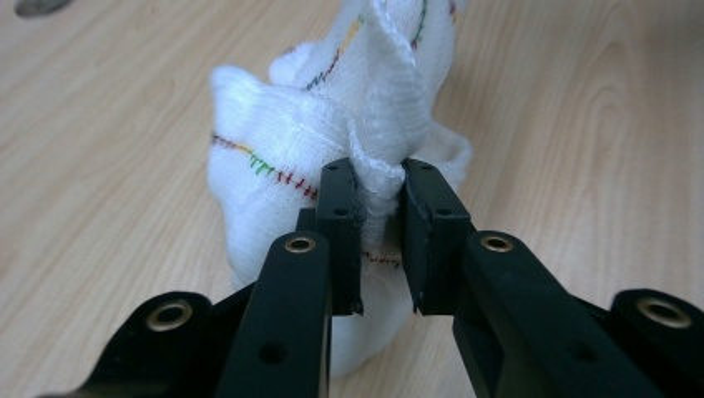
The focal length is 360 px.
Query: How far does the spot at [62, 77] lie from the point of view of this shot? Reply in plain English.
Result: Maybe 23.0cm.
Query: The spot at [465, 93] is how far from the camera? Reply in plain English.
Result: Its depth is about 19.6cm.
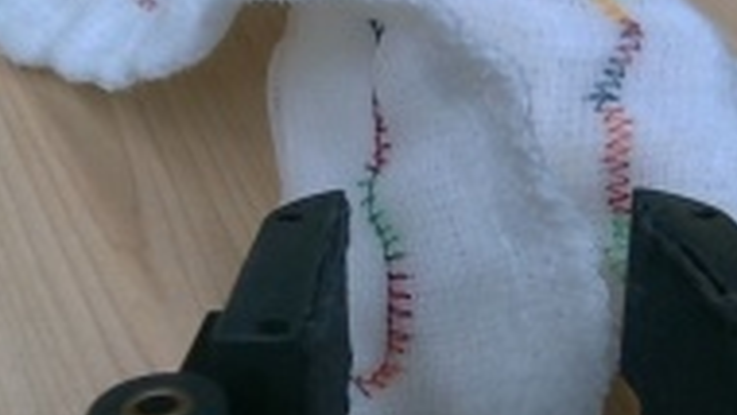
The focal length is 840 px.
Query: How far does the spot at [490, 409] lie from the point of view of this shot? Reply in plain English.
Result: Maybe 11.2cm.
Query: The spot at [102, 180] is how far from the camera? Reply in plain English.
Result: Its depth is about 16.8cm.
